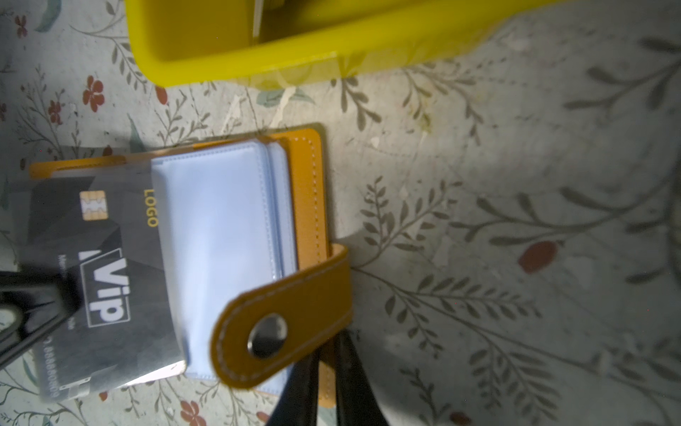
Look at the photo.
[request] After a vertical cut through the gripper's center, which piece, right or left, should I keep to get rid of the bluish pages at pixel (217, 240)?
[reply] right
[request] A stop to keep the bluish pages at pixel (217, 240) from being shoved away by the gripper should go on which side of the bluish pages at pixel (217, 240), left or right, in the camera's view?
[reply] left
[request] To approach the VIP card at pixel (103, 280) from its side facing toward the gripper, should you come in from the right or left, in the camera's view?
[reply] right
